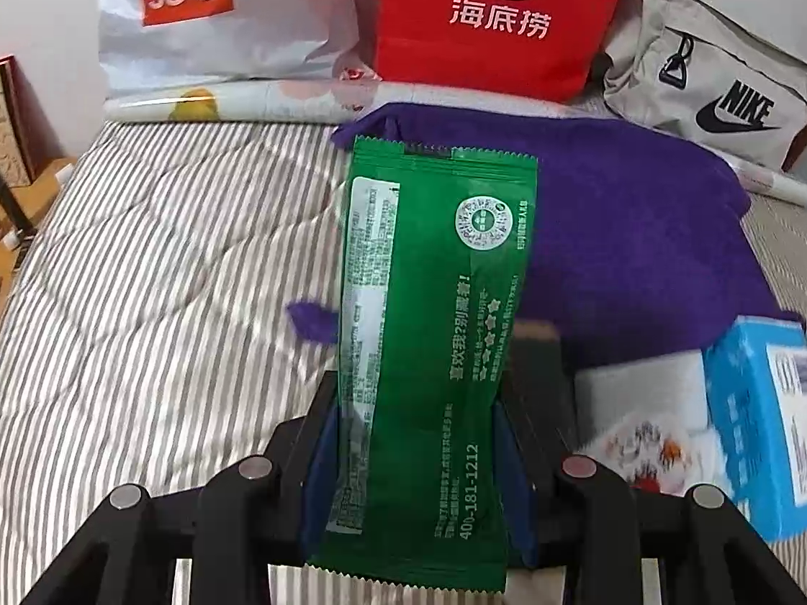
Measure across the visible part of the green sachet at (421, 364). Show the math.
Actual size ≈ 4.0 cm
Endpoints: (338, 357), (501, 371)
Size in the image = √((501 - 338)² + (371 - 357)²) = 164 px
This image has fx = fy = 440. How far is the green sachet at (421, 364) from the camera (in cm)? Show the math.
Depth = focal length · actual size / size in the image = 440 · 4.0 / 164 = 10.7 cm
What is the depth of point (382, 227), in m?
0.101
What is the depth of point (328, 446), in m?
0.092
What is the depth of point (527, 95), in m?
0.433
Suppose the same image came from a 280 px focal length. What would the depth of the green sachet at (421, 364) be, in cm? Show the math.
Depth = focal length · actual size / size in the image = 280 · 4.0 / 164 = 6.8 cm
